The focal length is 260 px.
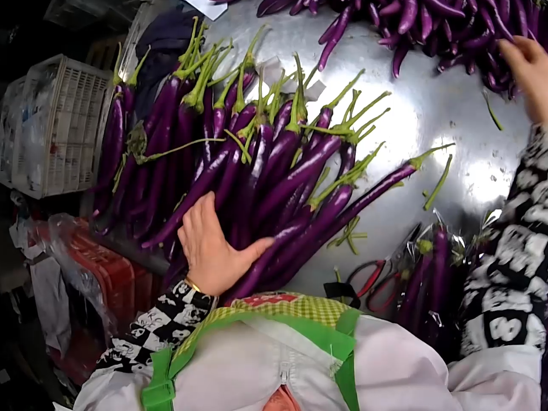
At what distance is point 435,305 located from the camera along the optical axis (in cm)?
35.4

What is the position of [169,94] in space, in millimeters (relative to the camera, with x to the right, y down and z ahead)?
(-184, -196, 406)

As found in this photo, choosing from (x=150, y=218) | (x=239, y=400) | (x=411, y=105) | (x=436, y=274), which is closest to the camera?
(x=239, y=400)

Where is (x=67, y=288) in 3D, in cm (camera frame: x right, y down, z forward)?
(-78.8, 31.0, 73.0)

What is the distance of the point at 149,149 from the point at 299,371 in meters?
0.43

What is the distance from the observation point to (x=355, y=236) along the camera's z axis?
45.7cm

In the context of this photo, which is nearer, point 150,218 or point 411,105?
point 411,105

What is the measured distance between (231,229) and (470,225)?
48.2 centimetres

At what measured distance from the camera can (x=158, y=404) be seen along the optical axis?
0.14 meters

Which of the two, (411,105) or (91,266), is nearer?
(411,105)

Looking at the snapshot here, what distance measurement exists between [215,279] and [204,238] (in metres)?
0.06

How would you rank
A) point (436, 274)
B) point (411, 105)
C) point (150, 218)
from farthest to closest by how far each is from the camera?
1. point (150, 218)
2. point (411, 105)
3. point (436, 274)

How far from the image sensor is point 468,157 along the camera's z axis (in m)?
0.41

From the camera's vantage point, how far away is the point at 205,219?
0.38 meters

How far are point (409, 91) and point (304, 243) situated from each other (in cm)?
34.7

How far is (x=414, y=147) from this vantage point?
42.7cm

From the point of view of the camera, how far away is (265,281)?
431 millimetres

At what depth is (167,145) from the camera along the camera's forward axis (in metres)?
0.42

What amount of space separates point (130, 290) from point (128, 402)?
56.4 centimetres

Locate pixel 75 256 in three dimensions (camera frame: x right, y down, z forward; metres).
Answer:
(-0.515, 0.129, 0.526)

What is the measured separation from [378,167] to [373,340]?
0.32 metres

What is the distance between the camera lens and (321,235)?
0.43m
